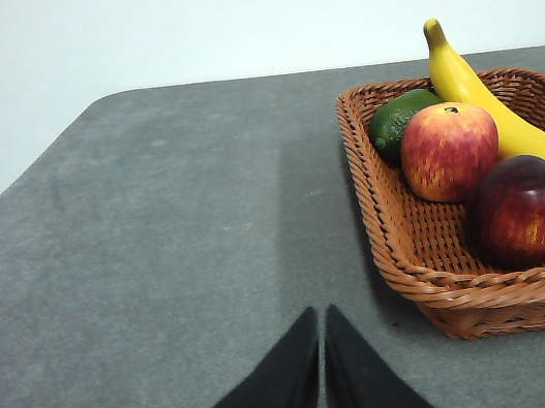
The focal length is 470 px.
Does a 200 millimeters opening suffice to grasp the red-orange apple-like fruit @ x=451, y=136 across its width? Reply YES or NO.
YES
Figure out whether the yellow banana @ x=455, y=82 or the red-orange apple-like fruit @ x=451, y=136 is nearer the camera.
The red-orange apple-like fruit
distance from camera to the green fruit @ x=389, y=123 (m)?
0.389 meters
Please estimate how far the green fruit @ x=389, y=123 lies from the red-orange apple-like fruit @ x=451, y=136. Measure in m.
0.079 meters
